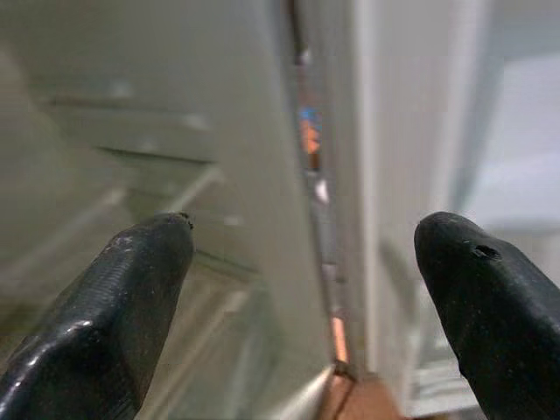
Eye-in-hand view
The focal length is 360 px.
How far is the point at (275, 29) away from the point at (467, 323)? [millimetres]
Roughly 239 mm.
Depth check: which is nearer the camera, the point at (489, 381) or the point at (404, 178)?
The point at (489, 381) is closer.
I'm wondering how far the point at (489, 381) is from the point at (325, 66). [millimetres]
234 mm or so.
